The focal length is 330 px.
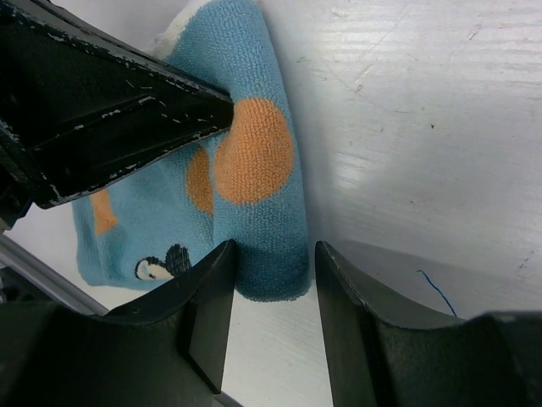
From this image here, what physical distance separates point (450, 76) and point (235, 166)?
8.5 centimetres

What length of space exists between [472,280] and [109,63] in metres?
0.16

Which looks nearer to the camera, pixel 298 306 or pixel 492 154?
pixel 492 154

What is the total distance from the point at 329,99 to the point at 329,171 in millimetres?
31

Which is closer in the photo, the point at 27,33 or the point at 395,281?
the point at 27,33

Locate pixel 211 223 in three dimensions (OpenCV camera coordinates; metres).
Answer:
(-0.033, 0.007, 0.167)

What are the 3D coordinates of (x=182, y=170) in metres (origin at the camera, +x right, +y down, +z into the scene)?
(-0.047, -0.019, 0.163)

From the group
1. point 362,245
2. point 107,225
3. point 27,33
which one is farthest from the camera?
point 107,225

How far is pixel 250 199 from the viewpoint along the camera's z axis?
138mm

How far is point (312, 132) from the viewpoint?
149 millimetres

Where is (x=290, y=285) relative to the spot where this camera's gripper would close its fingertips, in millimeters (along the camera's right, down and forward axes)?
(7, 16, -3)

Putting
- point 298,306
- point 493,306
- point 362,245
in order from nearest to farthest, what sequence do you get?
point 493,306
point 362,245
point 298,306

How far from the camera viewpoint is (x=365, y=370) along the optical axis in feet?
0.22

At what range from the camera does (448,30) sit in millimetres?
112

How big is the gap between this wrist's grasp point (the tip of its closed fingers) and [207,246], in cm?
4.2

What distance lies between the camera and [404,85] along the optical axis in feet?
0.41

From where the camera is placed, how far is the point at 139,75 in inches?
4.88

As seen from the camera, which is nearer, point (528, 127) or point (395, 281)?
point (528, 127)

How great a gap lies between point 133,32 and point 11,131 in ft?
0.39

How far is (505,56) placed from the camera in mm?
105

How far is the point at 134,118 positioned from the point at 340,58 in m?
0.09

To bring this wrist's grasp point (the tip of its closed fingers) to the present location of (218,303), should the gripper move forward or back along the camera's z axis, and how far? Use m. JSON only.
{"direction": "back", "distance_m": 0.043}

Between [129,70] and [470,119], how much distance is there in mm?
123

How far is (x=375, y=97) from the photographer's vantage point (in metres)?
0.13

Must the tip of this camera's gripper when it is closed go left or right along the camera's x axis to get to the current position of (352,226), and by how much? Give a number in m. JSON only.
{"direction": "right", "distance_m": 0.035}

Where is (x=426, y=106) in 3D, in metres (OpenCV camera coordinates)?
(0.054, -0.037, 0.121)

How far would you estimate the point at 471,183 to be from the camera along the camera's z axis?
0.12 meters
